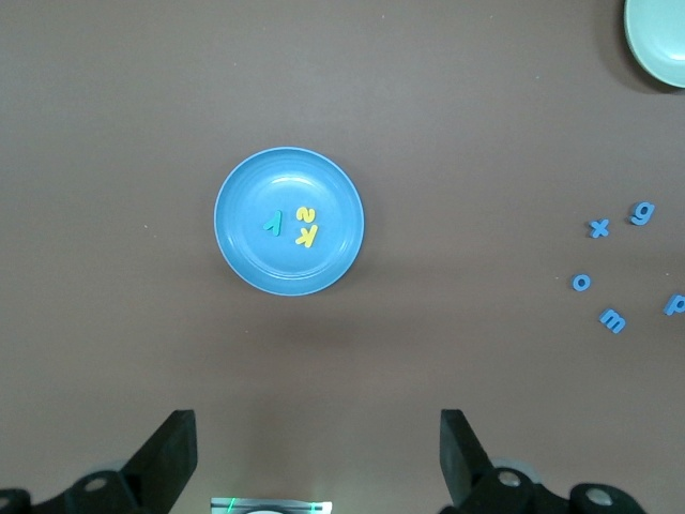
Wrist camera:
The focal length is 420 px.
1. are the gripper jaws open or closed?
Open
2. How far does the camera sit from the blue plate @ <285, 269>?
57.9 centimeters
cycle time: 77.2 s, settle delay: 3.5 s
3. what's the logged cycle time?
The cycle time is 77.2 s.
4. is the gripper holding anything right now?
No, nothing held
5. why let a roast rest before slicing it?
Resting lets the juices redistribute so less runs out when you cut it.
6. Is point <635, 130> at less than 20 centimeters from the camera?
no
7. Estimate the camera's range to the pale green plate @ <658, 44>.
52.7 centimeters
8. Tell me the distance between the camera and point <395, 266>.
59.1 centimeters
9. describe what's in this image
A top-down view of a gray-brown surface with a blue plate holding a few small letters, more blue letters scattered to the right, a pale green dish in the corner, and dark gripper parts along the bottom edge.
